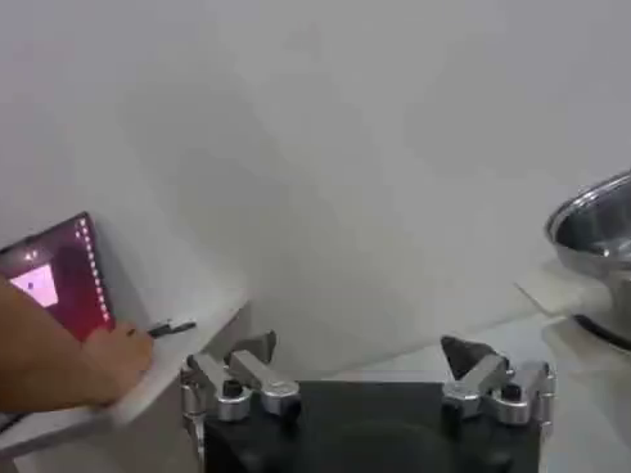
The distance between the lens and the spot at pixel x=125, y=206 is 79.4 cm.
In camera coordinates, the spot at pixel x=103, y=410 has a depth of 49.2 cm.
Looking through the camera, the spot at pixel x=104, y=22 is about 70.8 cm away.
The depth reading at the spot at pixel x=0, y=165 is 83.4 cm.
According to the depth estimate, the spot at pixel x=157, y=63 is 70.7 cm from the camera.
